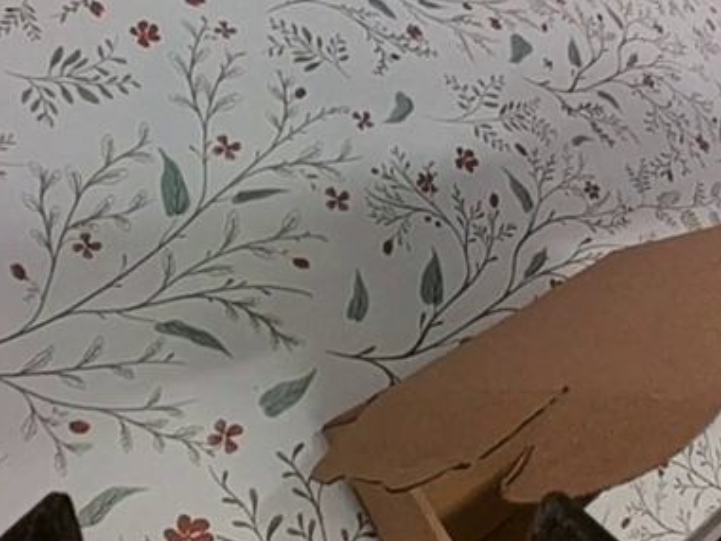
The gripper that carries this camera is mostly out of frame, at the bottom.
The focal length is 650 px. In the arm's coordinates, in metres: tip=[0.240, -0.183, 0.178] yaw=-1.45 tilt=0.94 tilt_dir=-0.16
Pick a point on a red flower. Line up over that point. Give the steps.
Red flower: pixel (190, 532)
Going straight down, the gripper lands at: (152, 504)
Error right in the picture ~ 0.016 m
Error up in the picture ~ -0.011 m
Picture right, in the arm's axes = (cos(yaw), sin(yaw)) = (cos(-1.45), sin(-1.45)) = (0.121, -0.993)
Picture up, in the arm's axes = (-sin(yaw), cos(yaw)) = (0.993, 0.121)
Move = error right * picture right + error up * picture up = 0.016 * (0.121, -0.993) + (-0.011) * (0.993, 0.121) = (-0.009, -0.017) m
Goal = tip + move = (0.240, -0.183) + (-0.009, -0.017) = (0.231, -0.200) m
Distance to move = sqrt((-0.009)**2 + (-0.017)**2) = 0.019 m
Lined up already (within 0.02 m)? 0.019 < 0.02, so yes
